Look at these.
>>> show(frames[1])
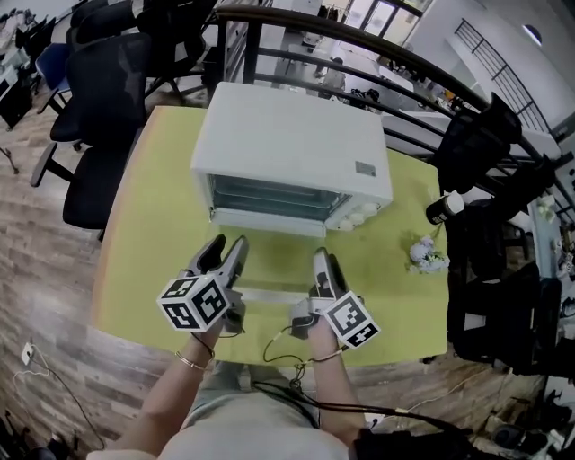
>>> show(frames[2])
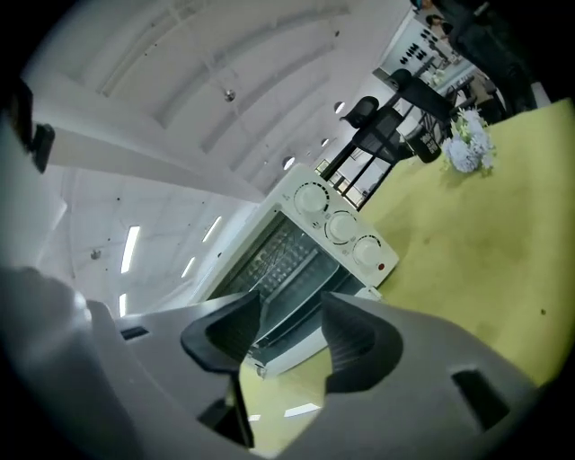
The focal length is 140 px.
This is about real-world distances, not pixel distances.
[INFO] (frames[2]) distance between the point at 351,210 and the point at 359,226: 2.9 centimeters.
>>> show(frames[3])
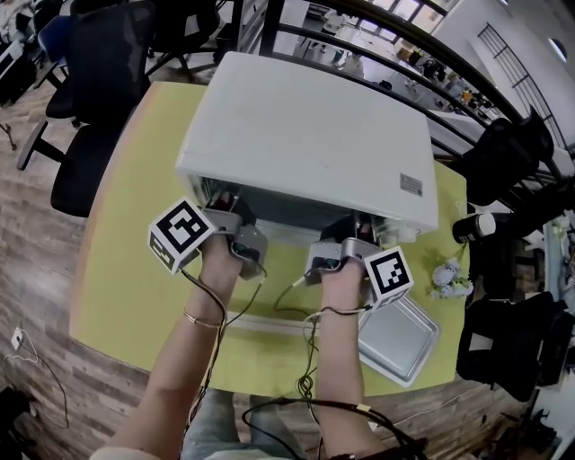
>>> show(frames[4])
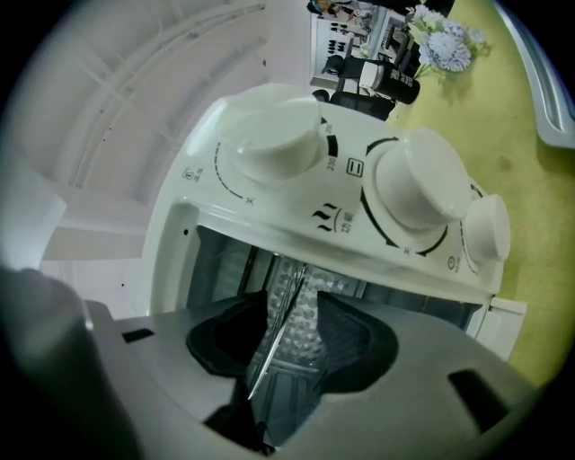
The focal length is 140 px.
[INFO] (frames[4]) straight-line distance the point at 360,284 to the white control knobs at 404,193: 29.5 centimeters.
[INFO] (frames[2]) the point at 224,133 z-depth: 275.6 centimeters.
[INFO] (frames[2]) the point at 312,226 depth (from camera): 20.4 centimeters.
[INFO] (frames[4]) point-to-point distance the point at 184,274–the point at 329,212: 7.7 centimeters.
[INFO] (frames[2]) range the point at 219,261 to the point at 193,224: 519.5 centimeters.
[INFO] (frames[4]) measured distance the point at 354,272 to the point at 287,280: 26.5 centimeters.
